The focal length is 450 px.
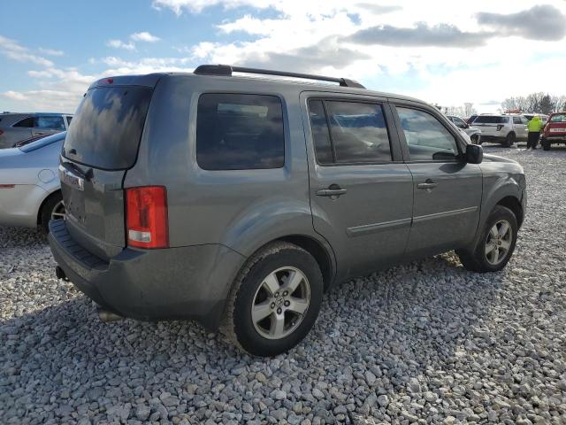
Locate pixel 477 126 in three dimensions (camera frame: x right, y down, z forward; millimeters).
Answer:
(9879, -4388, 22688)

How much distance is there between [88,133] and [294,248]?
4.98 ft

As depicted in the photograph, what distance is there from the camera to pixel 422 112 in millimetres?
3885

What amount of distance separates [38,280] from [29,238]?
1.76 metres

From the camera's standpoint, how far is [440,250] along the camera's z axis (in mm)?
4094

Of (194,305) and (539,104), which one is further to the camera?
(539,104)

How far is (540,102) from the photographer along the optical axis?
7762 centimetres

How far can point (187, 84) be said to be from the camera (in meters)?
2.53

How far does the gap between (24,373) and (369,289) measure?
2.78 m

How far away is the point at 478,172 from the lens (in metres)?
4.20

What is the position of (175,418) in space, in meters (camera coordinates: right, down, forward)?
(-0.58, 1.12, 2.42)

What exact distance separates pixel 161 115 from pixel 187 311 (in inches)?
44.3

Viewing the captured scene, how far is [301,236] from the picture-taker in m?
3.01

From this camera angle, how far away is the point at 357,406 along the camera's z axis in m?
2.56

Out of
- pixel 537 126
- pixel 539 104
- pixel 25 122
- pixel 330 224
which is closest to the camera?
pixel 330 224

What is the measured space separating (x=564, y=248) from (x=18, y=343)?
5947 millimetres

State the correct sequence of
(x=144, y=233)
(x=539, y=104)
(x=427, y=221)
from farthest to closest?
1. (x=539, y=104)
2. (x=427, y=221)
3. (x=144, y=233)

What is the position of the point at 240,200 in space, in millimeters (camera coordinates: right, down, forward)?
(-252, -70, 2623)

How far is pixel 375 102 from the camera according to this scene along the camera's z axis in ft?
11.5

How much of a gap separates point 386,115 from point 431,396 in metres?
2.07

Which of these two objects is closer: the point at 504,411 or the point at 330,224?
the point at 504,411

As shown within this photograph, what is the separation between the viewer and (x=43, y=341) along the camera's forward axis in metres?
3.18

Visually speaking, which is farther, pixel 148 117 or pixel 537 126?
pixel 537 126
